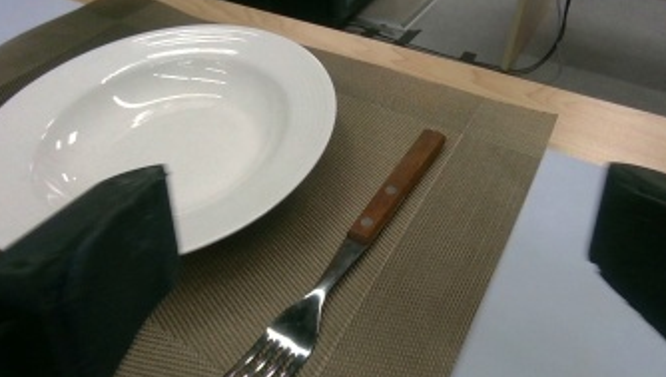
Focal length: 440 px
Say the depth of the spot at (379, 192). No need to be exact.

0.25 m.

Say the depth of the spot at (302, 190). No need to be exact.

0.27 m.

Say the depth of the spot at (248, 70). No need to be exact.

0.31 m.

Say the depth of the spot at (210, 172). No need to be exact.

0.27 m.

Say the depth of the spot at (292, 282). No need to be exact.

0.23 m.

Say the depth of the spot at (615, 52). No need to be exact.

1.54 m.

